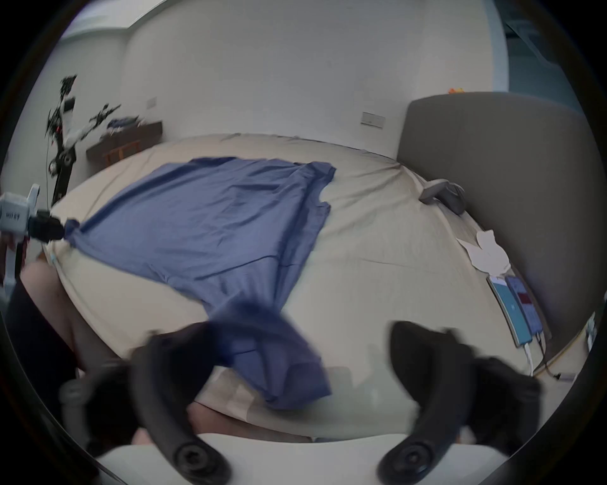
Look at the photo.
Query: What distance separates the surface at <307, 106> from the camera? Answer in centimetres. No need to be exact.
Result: 108 cm, roughly.
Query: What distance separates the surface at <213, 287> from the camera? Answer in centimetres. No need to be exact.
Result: 17 cm, roughly.
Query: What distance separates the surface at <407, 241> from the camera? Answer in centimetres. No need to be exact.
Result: 28 cm, roughly.
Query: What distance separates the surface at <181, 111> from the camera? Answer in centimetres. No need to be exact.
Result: 112 cm, roughly.
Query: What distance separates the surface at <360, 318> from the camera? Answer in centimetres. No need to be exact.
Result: 16 cm, roughly.
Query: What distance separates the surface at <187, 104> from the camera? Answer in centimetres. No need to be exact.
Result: 108 cm, roughly.
